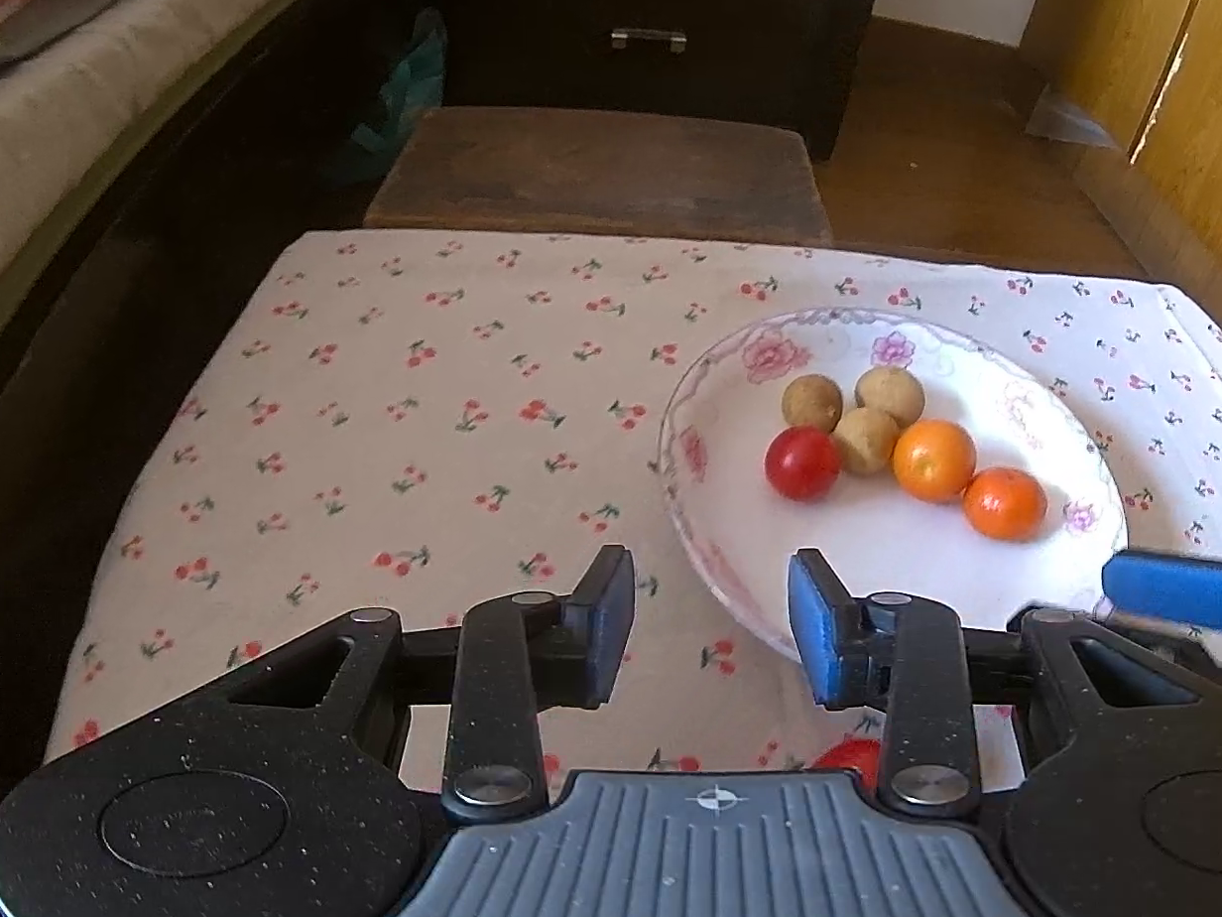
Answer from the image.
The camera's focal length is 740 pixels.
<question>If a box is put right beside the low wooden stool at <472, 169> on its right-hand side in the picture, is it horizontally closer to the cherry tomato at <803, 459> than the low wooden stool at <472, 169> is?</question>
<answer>yes</answer>
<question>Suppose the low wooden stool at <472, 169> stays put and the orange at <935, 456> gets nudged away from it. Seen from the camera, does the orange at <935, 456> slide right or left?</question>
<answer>right</answer>
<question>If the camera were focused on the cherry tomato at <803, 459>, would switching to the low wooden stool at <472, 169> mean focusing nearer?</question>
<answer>no</answer>
